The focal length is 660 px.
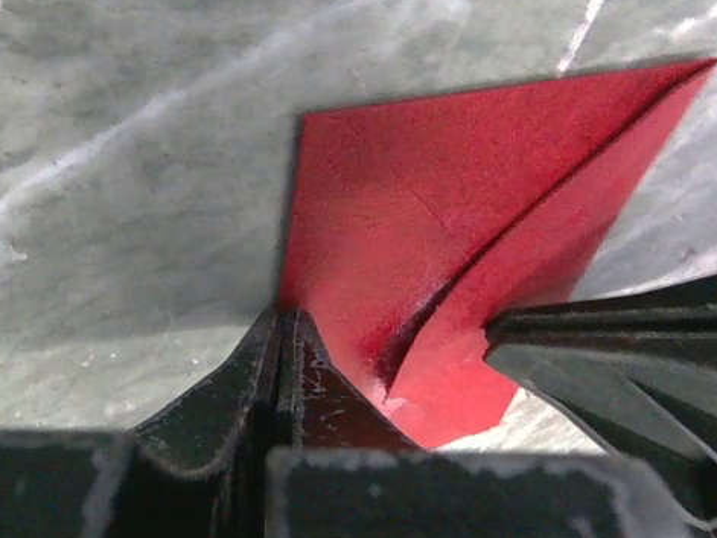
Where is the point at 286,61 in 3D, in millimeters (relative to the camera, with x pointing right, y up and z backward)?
(-12, 34, -105)

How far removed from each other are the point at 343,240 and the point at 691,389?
0.107 m

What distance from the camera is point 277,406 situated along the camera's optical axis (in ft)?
0.303

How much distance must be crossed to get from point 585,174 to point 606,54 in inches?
1.35

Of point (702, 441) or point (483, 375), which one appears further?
point (483, 375)

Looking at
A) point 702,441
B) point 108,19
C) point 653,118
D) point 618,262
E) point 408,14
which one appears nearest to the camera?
point 108,19

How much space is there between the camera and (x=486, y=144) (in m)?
0.142

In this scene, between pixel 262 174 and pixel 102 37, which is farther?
pixel 262 174

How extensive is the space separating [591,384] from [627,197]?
0.054 metres

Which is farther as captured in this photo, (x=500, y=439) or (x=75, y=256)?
(x=500, y=439)

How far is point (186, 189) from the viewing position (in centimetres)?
11.3

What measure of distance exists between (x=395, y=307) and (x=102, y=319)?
7.5 cm

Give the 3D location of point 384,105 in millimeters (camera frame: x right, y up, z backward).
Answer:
(5, 30, -120)

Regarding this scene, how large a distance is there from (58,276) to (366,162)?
61 millimetres

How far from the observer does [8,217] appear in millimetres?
100

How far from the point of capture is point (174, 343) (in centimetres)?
14.2

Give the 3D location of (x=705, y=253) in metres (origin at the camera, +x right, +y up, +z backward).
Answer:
(0.131, 0.006, -0.257)

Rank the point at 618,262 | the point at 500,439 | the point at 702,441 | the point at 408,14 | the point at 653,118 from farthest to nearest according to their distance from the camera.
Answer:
the point at 500,439 > the point at 618,262 > the point at 702,441 > the point at 653,118 > the point at 408,14

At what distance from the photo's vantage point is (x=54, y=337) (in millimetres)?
123

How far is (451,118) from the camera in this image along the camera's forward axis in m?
0.131

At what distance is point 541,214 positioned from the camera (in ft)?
0.562

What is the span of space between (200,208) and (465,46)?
0.187ft

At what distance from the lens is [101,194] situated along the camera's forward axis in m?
0.105
